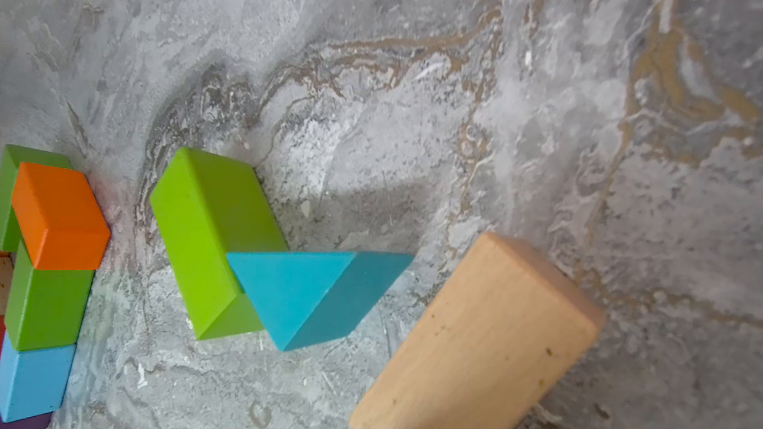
Input: How long is the orange block at (56, 206)? Answer in cm. Digits only.
Output: 6.7
Input: which is nearer, the green brick at (48, 294) or the green block at (214, 215)
Output: green block
